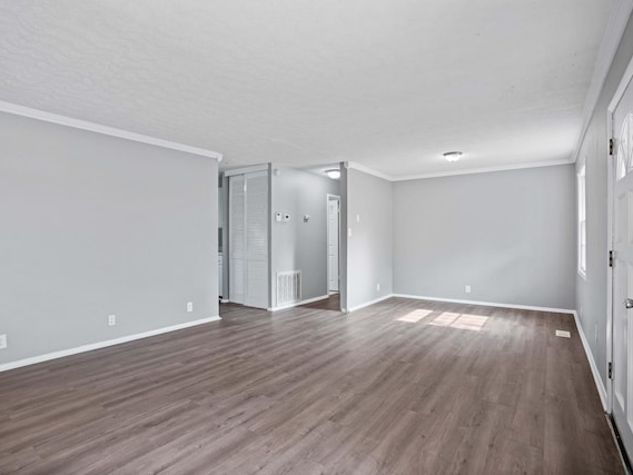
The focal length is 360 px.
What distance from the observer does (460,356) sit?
152 inches

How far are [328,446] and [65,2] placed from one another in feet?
9.55

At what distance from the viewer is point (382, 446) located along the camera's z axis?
7.24ft

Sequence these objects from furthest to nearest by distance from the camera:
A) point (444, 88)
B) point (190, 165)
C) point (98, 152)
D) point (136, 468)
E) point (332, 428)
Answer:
point (190, 165) > point (98, 152) > point (444, 88) > point (332, 428) > point (136, 468)

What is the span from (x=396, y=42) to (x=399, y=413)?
2.54 meters

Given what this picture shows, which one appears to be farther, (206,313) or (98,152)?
(206,313)

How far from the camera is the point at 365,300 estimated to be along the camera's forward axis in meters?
6.59

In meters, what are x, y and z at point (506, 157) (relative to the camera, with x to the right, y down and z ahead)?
(2.98, -1.25, 5.74)

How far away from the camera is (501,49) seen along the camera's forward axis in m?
2.45

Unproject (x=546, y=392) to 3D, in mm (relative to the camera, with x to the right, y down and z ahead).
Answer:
(1879, 1264, 3000)

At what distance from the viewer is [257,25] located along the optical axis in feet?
7.01

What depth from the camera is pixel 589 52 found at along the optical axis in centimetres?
251

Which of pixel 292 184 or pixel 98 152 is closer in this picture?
pixel 98 152

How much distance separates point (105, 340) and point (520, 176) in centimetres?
668

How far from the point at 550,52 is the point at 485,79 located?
1.55ft

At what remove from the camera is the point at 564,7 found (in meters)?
2.01

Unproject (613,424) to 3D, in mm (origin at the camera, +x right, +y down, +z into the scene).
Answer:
(1972, 1243, 2449)

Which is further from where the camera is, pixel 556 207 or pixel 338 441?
pixel 556 207

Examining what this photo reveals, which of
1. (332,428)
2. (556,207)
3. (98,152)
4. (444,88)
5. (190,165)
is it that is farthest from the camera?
(556,207)

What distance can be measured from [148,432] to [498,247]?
6.10 meters

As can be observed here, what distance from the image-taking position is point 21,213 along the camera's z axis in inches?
137

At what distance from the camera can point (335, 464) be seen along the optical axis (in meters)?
2.03

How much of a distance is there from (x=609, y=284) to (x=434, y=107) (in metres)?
2.05
